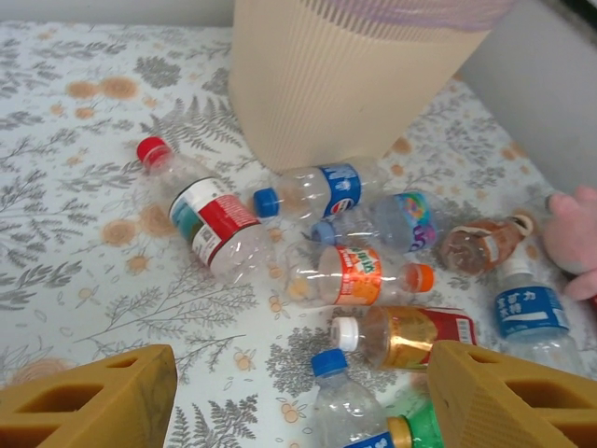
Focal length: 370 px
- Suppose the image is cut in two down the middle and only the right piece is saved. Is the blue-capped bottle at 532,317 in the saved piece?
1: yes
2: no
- 1
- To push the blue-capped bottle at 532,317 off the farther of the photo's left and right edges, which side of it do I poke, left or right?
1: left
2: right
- 2
